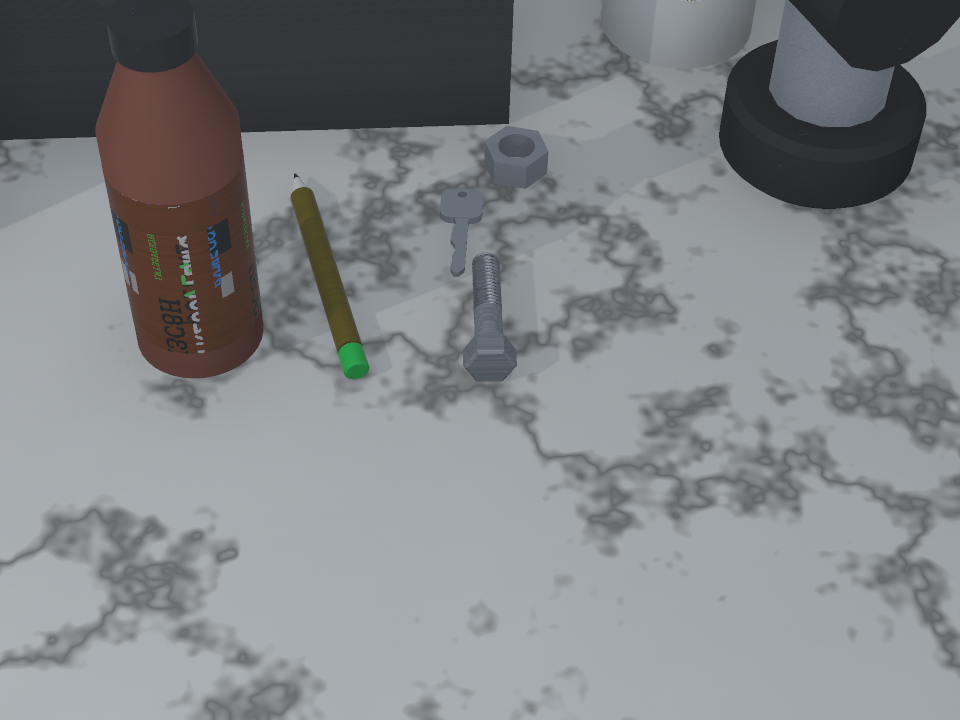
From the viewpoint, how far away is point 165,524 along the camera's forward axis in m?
0.616

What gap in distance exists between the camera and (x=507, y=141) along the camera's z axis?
75.1cm

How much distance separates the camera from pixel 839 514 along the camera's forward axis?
0.624 meters

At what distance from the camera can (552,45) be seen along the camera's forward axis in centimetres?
81.6

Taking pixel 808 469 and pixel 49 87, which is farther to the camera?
pixel 49 87

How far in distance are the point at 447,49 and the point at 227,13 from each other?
0.099 meters

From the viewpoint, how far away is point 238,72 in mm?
742

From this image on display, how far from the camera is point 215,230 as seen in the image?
611 millimetres

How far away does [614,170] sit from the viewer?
2.475 feet

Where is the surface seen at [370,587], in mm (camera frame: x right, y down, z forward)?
(-40, 83, 598)

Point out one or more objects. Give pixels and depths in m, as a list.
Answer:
- bottle [178,194]: 0.591 m
- pen [328,282]: 0.688 m

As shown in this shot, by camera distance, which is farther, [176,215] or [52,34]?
[52,34]

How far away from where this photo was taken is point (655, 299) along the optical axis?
2.294 feet

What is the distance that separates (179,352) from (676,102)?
0.280m

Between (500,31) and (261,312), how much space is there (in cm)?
17.2

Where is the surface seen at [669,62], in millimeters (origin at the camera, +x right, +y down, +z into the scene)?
(93, -146, 804)

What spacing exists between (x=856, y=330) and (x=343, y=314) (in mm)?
215

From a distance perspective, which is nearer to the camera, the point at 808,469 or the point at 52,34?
the point at 808,469
